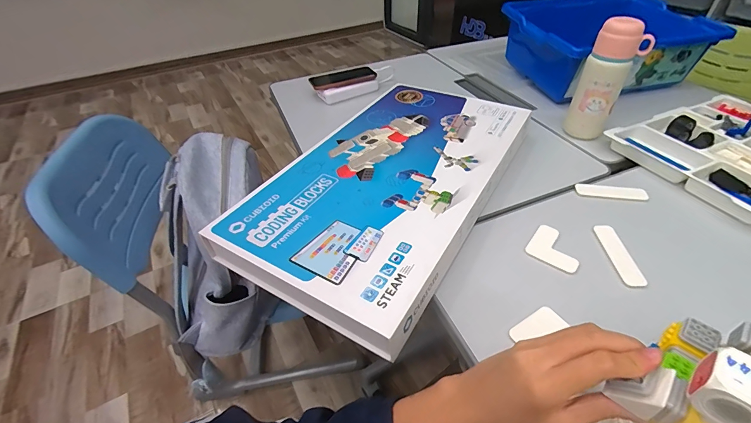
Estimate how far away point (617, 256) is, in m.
0.49
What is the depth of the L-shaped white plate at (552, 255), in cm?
50.3
